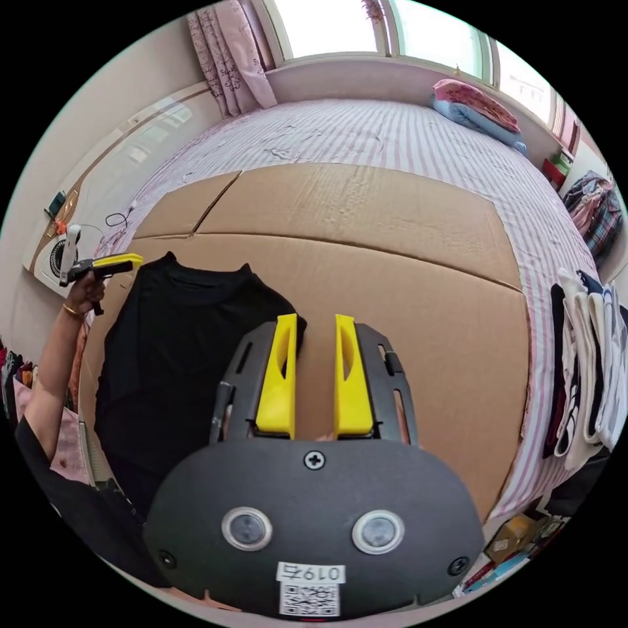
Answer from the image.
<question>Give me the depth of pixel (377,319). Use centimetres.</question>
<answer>25.3 cm</answer>
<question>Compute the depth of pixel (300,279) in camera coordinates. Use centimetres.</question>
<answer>29.7 cm</answer>
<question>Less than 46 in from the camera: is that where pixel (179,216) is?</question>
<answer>yes</answer>
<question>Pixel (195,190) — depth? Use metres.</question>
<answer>0.526 m</answer>
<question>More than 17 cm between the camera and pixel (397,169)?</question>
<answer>yes</answer>
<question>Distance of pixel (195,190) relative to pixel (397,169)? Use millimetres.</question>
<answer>729 mm</answer>
